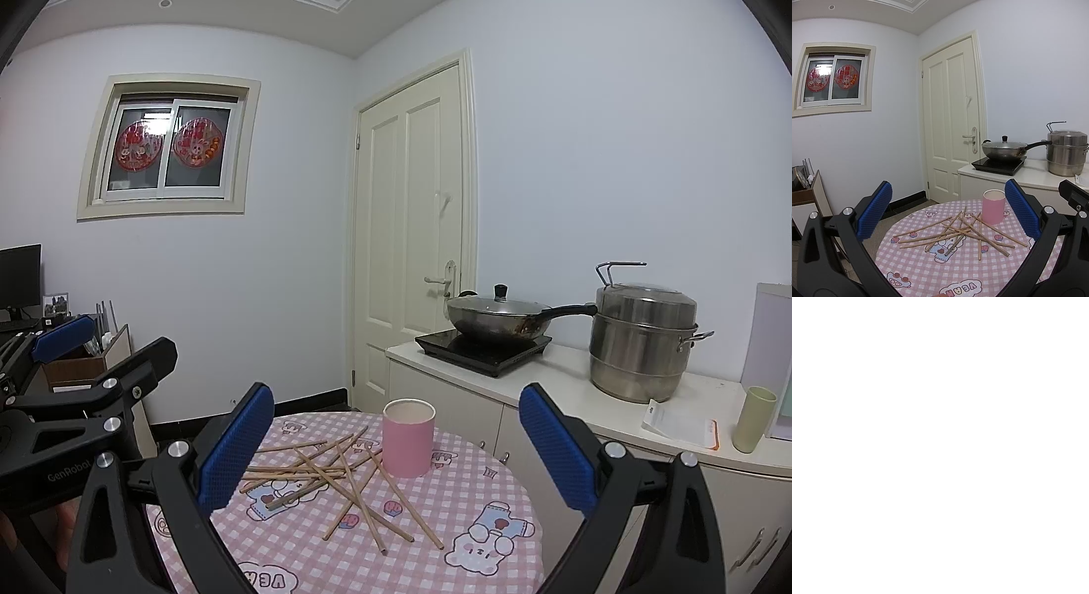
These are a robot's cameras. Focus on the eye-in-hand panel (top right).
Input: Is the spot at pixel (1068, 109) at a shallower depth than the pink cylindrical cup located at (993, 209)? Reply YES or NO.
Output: NO
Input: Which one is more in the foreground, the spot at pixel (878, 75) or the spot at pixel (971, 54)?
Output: the spot at pixel (971, 54)
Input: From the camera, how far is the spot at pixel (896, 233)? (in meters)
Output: 0.409 meters
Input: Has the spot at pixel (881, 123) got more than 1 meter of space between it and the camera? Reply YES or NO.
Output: YES
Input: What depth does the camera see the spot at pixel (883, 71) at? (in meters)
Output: 1.476 meters
